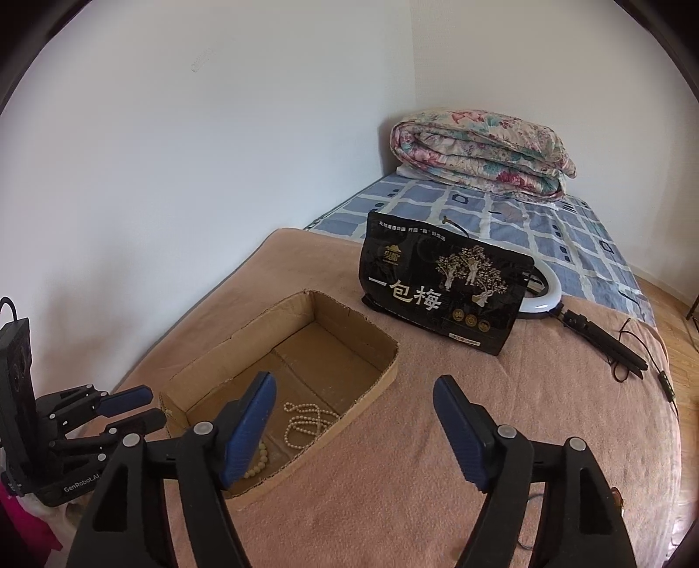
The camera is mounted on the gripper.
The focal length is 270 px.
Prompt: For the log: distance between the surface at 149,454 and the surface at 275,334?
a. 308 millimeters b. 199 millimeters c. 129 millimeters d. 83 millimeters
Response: a

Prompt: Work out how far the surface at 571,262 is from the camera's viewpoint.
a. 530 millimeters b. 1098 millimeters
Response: a

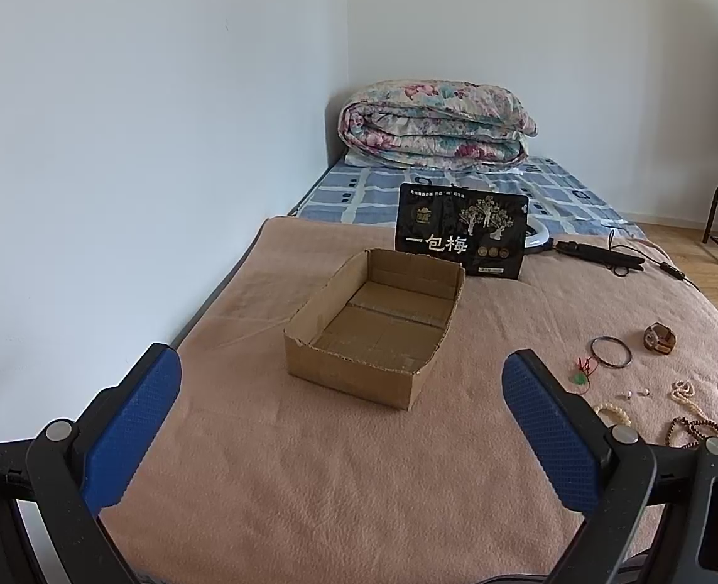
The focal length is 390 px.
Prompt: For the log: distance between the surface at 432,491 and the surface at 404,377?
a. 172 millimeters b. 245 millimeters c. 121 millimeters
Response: c

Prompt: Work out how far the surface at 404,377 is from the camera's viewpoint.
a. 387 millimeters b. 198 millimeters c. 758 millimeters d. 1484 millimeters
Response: a

